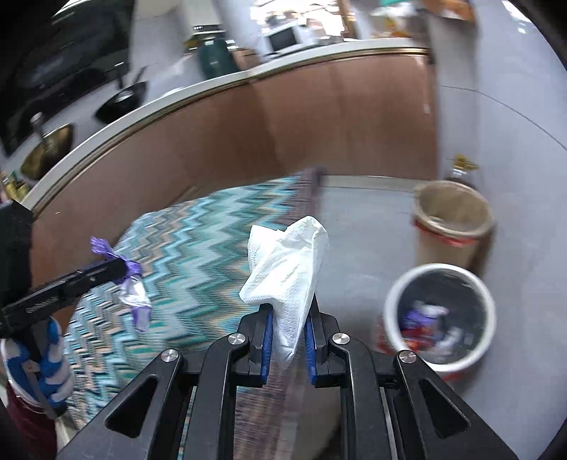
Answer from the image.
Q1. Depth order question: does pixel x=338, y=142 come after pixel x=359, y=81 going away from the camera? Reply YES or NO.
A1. YES

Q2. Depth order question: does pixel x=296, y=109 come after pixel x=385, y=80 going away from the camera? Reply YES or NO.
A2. YES

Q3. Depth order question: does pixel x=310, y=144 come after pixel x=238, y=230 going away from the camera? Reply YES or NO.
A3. YES

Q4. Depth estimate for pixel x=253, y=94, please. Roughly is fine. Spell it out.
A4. Ninety-nine centimetres

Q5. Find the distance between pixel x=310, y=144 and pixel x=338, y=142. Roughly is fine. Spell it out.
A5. Sixteen centimetres

